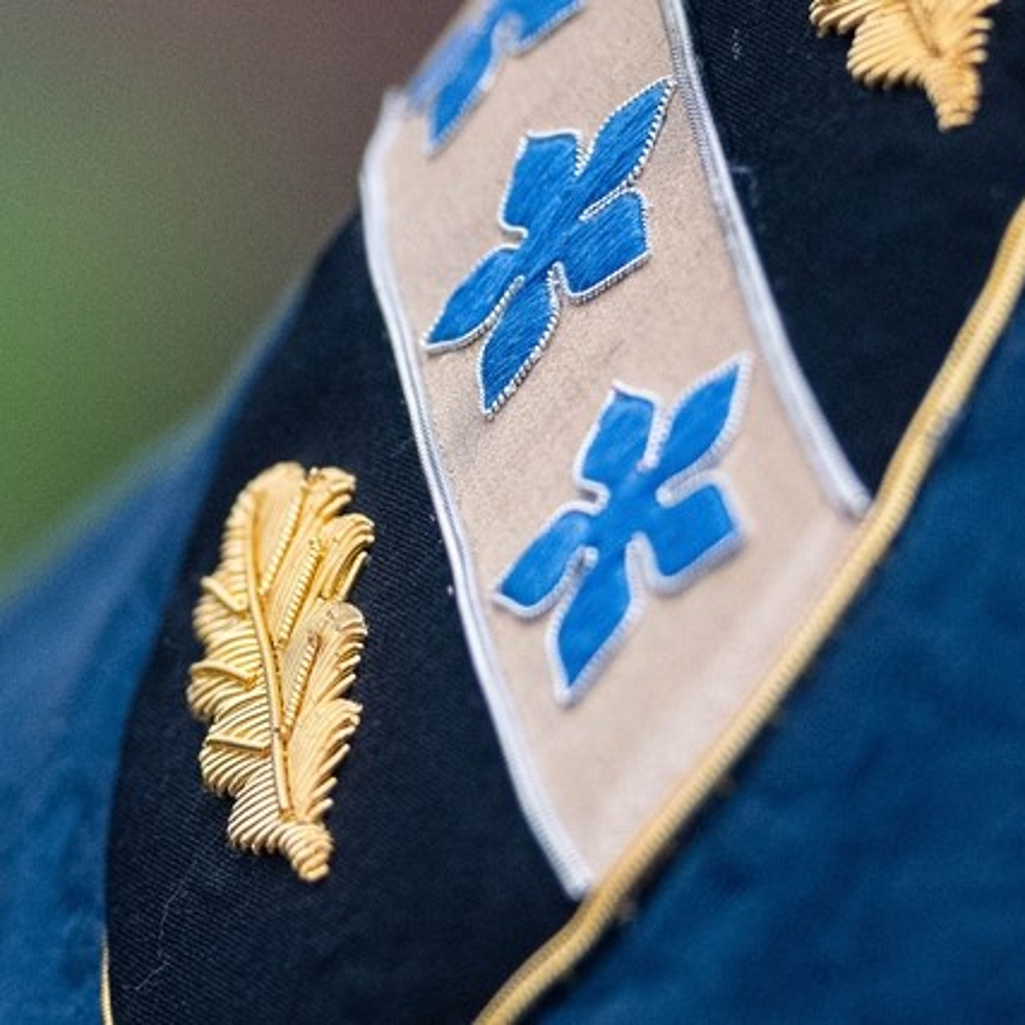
Measured across, the embroidered badge at x=279, y=663 comes to 2.3 centimeters.
End to end, the blue embroidered flower at x=630, y=519 spans about 4.7 centimeters.
The camera is separated from the embroidered badge at x=279, y=663 by 58.4 centimeters.
In camera coordinates, the blue embroidered flower at x=630, y=519 has a depth of 52.7 centimeters.
The overall length of the embroidered badge at x=279, y=663 works out to 5.4 centimeters.
